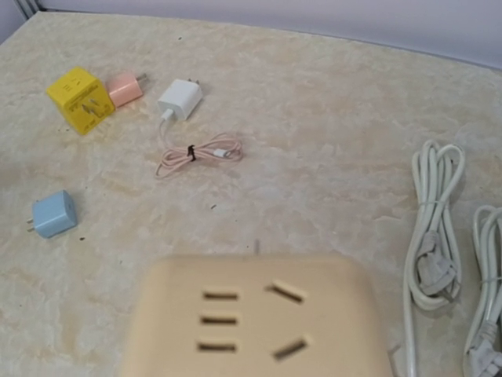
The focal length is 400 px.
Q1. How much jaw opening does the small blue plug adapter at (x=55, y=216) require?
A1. Roughly 2.0 in.

